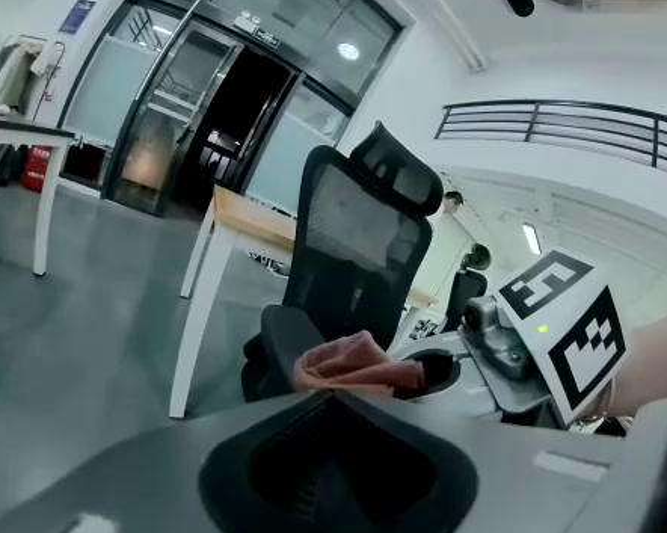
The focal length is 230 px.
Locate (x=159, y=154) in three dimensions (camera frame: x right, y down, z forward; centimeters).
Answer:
(-199.7, -131.5, 213.4)

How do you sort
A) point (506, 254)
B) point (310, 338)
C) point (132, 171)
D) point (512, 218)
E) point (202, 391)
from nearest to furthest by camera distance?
point (310, 338)
point (202, 391)
point (132, 171)
point (512, 218)
point (506, 254)

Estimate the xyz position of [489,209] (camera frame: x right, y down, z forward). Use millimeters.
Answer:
(2907, -1104, 3751)

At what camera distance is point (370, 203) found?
60.5cm

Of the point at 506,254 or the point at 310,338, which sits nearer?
the point at 310,338

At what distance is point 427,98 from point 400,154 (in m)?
3.645

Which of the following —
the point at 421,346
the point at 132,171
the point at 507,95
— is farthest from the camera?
the point at 507,95

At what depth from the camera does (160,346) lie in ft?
2.823

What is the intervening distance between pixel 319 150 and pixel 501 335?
1.664 feet

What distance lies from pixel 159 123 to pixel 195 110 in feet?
1.430

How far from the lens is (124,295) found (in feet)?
3.280

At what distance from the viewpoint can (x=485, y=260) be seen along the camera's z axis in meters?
1.304

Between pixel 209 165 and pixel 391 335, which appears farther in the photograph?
pixel 209 165

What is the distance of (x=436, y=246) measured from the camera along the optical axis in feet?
14.287

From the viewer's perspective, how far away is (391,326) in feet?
2.421

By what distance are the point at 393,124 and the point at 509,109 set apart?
1684 millimetres

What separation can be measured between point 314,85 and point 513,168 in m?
2.685

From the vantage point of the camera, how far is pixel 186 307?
1.224 meters

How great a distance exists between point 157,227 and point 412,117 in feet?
12.237

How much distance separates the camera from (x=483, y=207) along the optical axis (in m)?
3.867

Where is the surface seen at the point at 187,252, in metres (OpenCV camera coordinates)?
(-1.359, -0.140, 1.930)

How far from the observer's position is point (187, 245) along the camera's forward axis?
209.2 centimetres

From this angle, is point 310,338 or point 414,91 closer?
point 310,338
